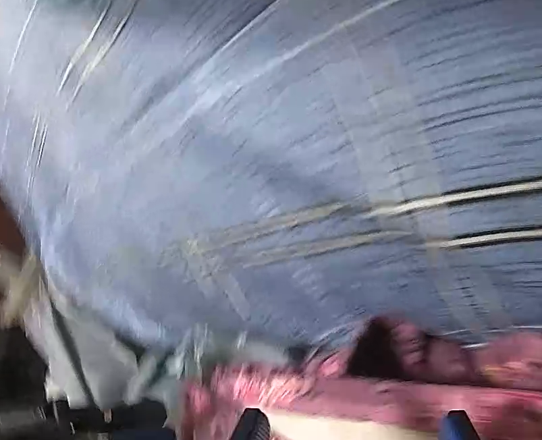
Need depth of the point at column 217, row 10 from the camera. Use centimetres.
Answer:
14.2
depth of the point at column 478, row 202
Use centimetres.
Answer:
11.6
What's the z-distance of the point at column 402, row 248 from the camera (centimetres)?
Answer:
14.8
